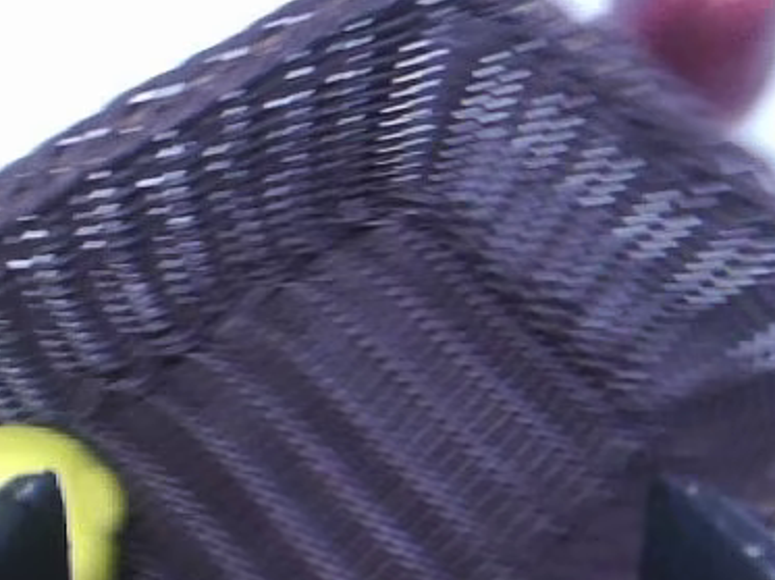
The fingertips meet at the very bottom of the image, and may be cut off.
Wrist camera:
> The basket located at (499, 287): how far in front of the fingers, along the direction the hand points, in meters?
~0.26 m
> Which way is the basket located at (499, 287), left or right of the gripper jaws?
Right
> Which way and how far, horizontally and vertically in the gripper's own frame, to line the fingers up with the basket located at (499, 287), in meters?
Right: 0.06 m, down: 0.06 m
